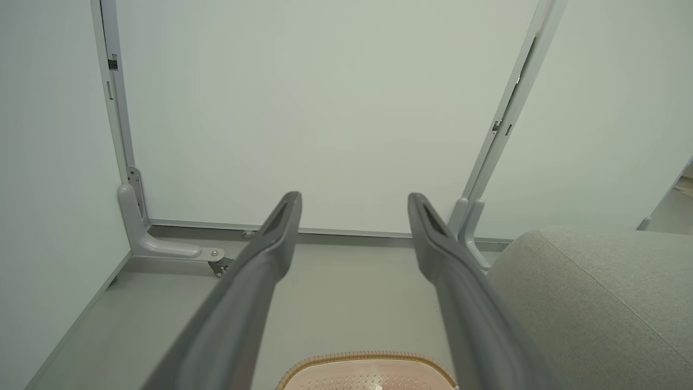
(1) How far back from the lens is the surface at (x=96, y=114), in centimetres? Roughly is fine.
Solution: Around 46 cm.
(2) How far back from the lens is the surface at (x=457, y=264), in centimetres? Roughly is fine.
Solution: Around 7 cm.
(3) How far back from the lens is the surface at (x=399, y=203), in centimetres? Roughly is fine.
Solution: Around 85 cm.
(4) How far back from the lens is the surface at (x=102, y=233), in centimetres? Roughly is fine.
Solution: Around 51 cm.
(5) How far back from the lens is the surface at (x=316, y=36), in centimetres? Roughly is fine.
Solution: Around 59 cm.
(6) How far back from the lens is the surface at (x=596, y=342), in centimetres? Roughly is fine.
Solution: Around 39 cm.
